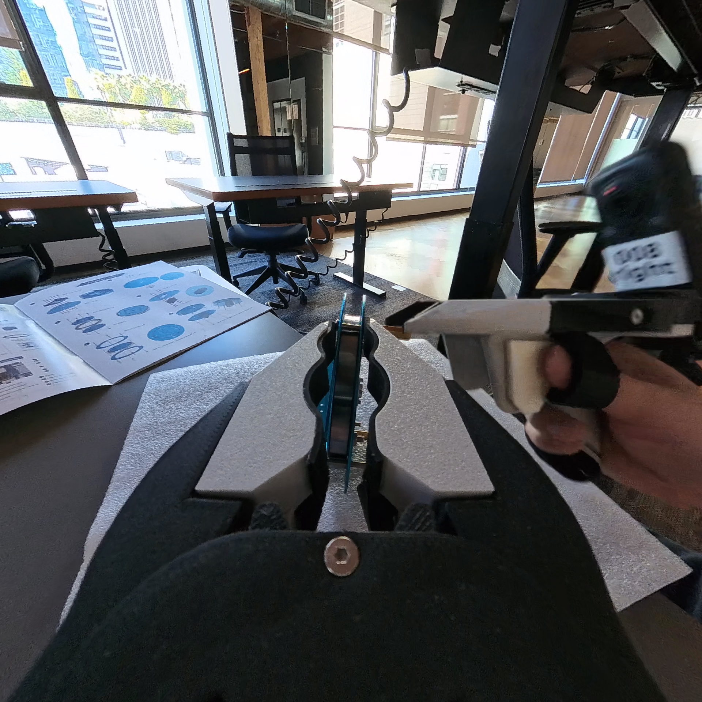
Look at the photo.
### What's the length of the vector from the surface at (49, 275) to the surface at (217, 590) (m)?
1.99

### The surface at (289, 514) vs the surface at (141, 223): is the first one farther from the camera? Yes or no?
No

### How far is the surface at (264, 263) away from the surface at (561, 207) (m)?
4.60

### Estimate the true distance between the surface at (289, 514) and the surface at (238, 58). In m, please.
3.38

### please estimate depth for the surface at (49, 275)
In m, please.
1.40

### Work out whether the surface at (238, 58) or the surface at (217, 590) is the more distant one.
surface at (238, 58)

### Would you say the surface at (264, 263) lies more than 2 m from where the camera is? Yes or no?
Yes

